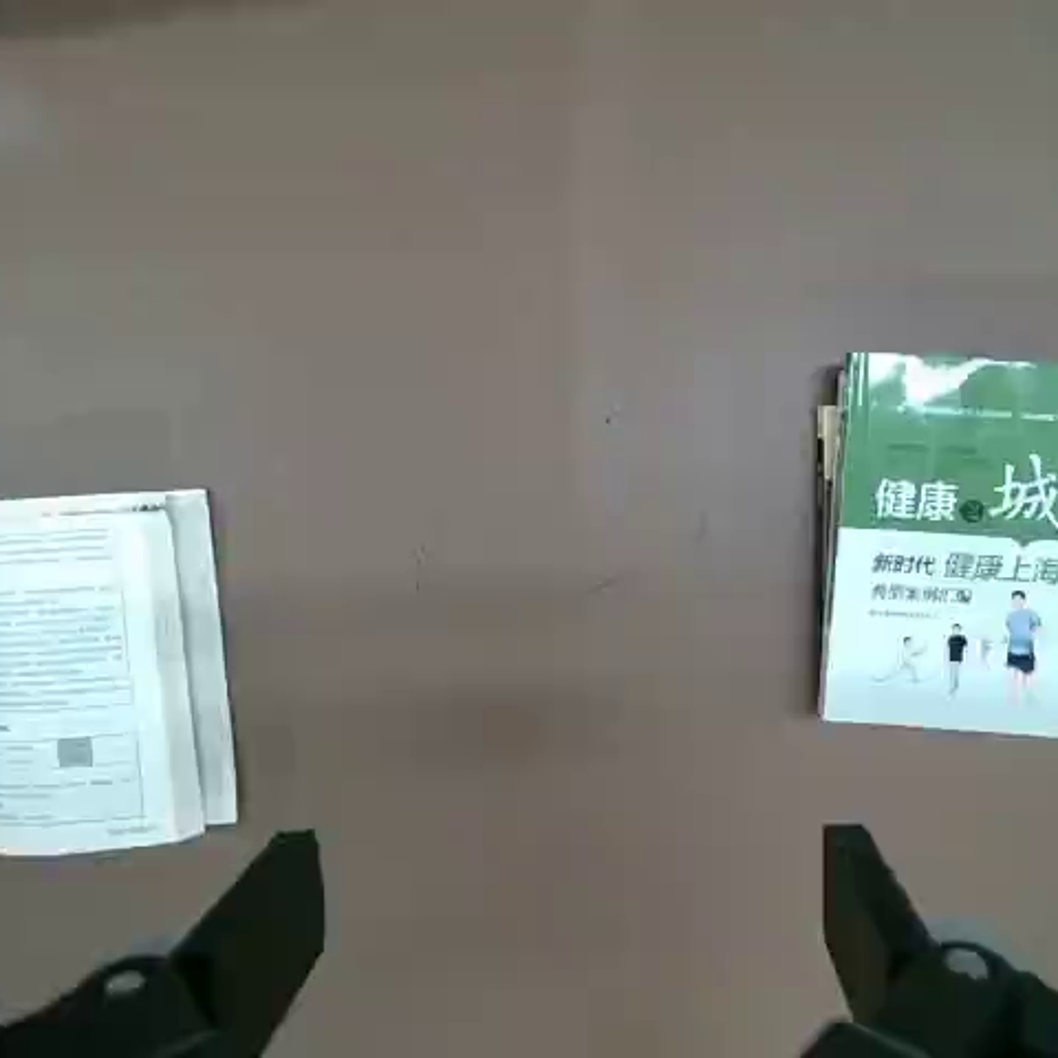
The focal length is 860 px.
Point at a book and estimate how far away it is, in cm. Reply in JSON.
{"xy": [73, 666], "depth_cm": 56.7}
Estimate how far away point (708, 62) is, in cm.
57.1
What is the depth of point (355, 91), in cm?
57.7
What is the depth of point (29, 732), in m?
0.572
